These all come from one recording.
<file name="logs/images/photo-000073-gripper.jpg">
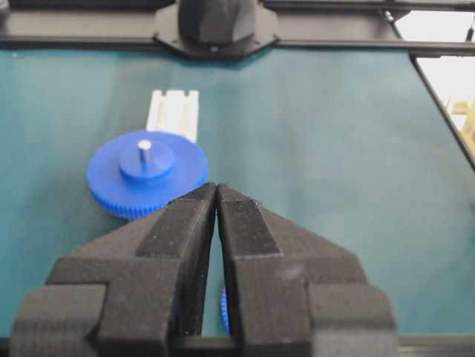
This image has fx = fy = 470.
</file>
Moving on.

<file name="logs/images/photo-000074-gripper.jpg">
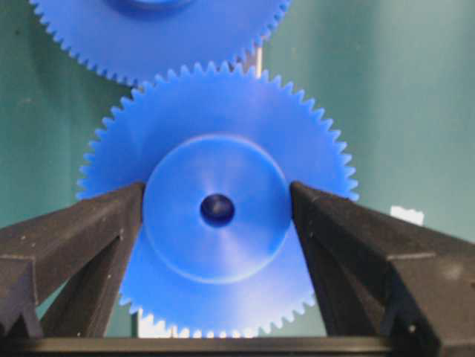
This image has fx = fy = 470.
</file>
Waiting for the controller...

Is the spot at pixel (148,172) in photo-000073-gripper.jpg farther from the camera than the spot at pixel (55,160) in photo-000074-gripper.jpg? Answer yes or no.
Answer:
Yes
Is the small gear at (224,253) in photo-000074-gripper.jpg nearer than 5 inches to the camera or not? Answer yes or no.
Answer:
No
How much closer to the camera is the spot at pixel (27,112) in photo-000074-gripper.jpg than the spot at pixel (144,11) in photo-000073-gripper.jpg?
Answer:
24.3 inches
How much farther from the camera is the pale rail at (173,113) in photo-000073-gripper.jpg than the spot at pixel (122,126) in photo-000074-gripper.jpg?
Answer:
17.8 inches
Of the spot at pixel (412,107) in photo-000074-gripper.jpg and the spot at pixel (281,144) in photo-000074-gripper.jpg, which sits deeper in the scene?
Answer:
The spot at pixel (412,107) in photo-000074-gripper.jpg
